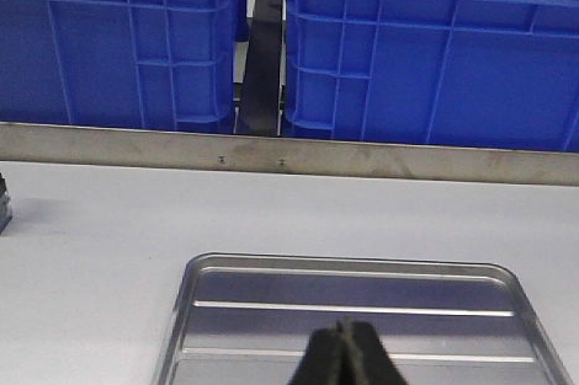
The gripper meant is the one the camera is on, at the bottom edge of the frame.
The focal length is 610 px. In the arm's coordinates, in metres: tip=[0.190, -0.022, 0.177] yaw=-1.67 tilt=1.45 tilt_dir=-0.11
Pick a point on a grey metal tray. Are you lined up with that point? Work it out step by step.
Grey metal tray: at (457, 325)
Spot straight below the gripper: below the picture
Error right in the picture ≈ 0.085 m
Error up in the picture ≈ 0.234 m
Picture right, in the arm's axes = (cos(yaw), sin(yaw)) = (cos(-1.67), sin(-1.67)) = (-0.099, -0.995)
Picture up, in the arm's axes = (-sin(yaw), cos(yaw)) = (0.995, -0.099)
Move = error right * picture right + error up * picture up = 0.085 * (-0.099, -0.995) + 0.234 * (0.995, -0.099) = (0.224, -0.108) m
Goal = tip + move = (0.190, -0.022) + (0.224, -0.108) = (0.414, -0.130) m
Length of the move = sqrt(0.224^2 + (-0.108)^2) = 0.249 m
Lined up (within 0.02 m)? 0.249 >= 0.02, so no
